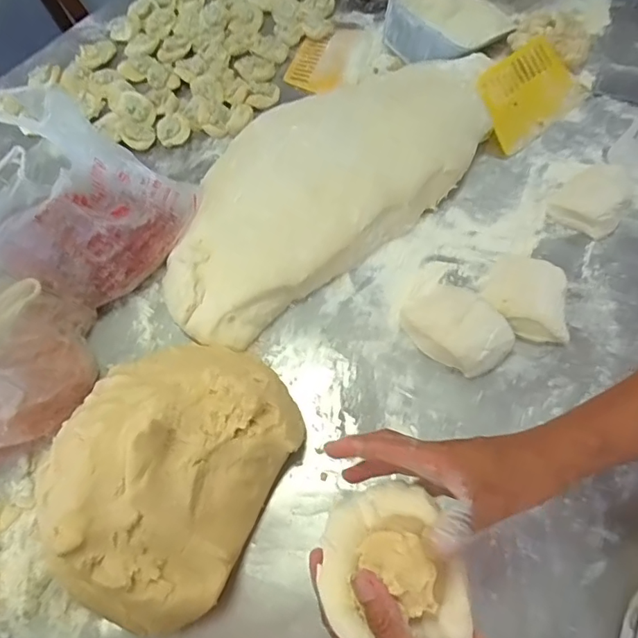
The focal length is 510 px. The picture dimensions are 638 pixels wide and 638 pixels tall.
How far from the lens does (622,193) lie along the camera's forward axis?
0.685 m

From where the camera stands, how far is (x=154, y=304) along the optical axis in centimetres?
68.0

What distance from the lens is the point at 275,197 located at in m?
0.670

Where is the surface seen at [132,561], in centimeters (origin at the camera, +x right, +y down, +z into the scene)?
(-17.1, 22.3, 47.3)

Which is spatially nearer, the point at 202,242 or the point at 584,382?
the point at 584,382

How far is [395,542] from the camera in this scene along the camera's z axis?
1.187ft

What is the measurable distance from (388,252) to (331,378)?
0.617 ft

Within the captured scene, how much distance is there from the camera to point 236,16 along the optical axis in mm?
913

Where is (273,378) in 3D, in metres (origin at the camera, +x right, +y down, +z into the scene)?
(-0.051, 0.068, 0.582)

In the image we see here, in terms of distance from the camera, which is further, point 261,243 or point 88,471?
point 261,243

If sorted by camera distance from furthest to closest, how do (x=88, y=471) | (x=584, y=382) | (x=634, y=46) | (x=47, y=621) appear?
(x=634, y=46) → (x=584, y=382) → (x=47, y=621) → (x=88, y=471)

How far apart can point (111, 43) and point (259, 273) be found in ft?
1.941

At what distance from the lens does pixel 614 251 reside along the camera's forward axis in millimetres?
669

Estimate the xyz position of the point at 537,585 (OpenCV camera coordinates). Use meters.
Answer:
(0.218, 0.266, 0.513)

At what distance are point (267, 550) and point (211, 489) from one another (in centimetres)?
9.8

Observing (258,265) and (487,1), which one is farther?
(487,1)

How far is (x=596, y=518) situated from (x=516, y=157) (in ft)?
1.608

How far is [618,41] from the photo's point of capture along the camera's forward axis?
0.848 metres

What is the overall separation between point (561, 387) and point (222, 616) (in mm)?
444

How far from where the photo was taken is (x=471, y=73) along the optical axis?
76.0 cm

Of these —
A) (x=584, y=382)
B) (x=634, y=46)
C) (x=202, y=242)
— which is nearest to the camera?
(x=584, y=382)

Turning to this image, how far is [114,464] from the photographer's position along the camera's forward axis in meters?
0.478

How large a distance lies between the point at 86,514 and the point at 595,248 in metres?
0.666
